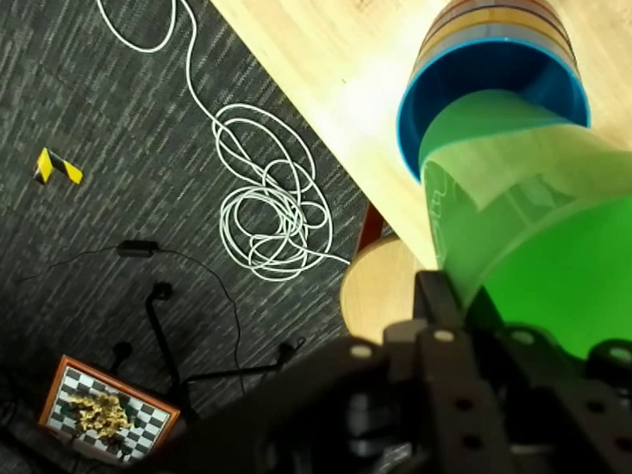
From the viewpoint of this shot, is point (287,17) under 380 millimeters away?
No.
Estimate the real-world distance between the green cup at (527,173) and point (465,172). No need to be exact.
30 millimeters.
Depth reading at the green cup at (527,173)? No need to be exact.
159 millimeters.
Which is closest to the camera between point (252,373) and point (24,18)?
Point (24,18).
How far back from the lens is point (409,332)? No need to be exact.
140 millimeters.
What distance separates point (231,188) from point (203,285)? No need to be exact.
435 millimeters.
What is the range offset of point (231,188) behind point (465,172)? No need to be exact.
1654 millimeters.
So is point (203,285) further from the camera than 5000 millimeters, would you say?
No.
